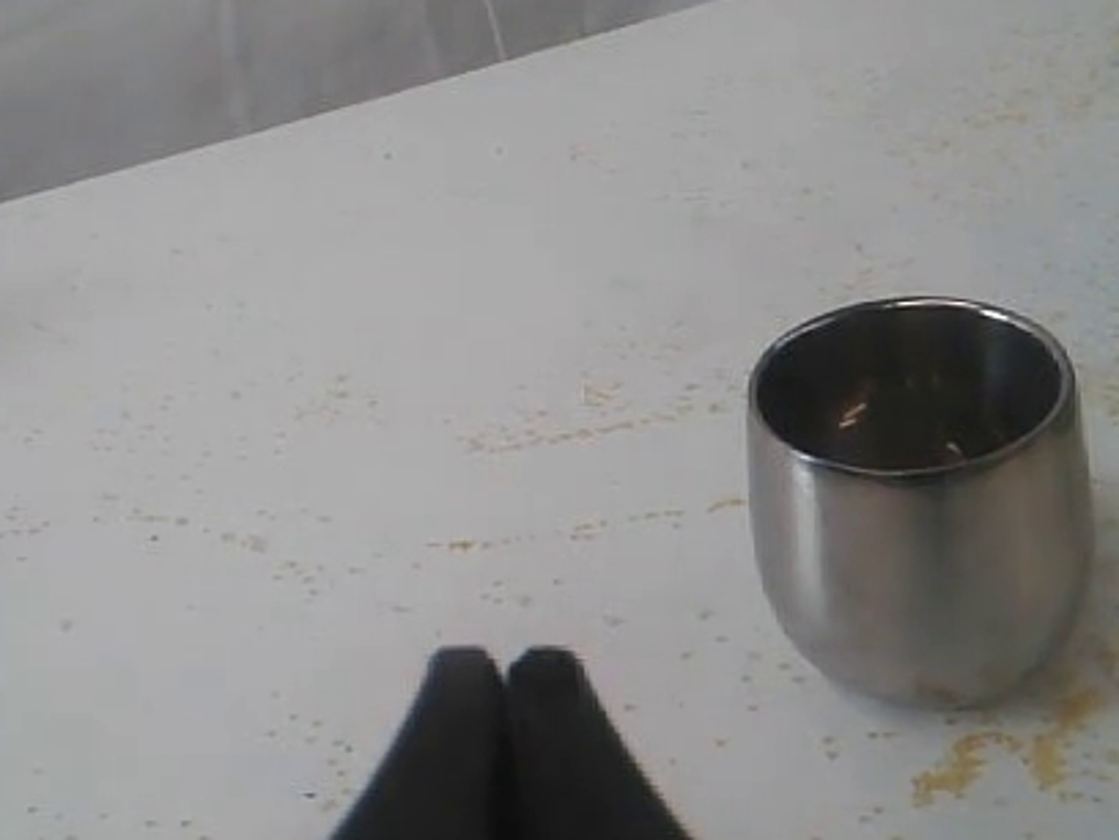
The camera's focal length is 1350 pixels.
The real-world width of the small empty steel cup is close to 0.071 m.
